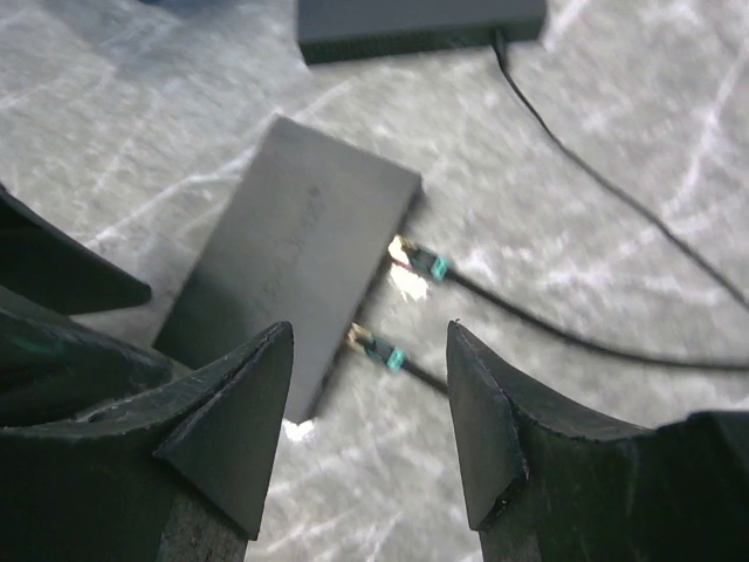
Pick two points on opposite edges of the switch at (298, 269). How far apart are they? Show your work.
True size ≈ 9.9 cm
Edges: (214, 228), (362, 301)
Size in the image = √((362 − 214)² + (301 − 228)²) = 165 px
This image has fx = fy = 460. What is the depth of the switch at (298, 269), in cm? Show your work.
Distance from the camera = focal length × true size ÷ size in the image = 460 × 9.9 ÷ 165 = 27.6 cm
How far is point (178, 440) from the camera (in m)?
0.069
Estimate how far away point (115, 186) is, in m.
0.313
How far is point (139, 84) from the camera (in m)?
0.326
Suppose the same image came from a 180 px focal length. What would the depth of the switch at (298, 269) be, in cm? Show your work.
Distance from the camera = focal length × true size ÷ size in the image = 180 × 9.9 ÷ 165 = 10.8 cm
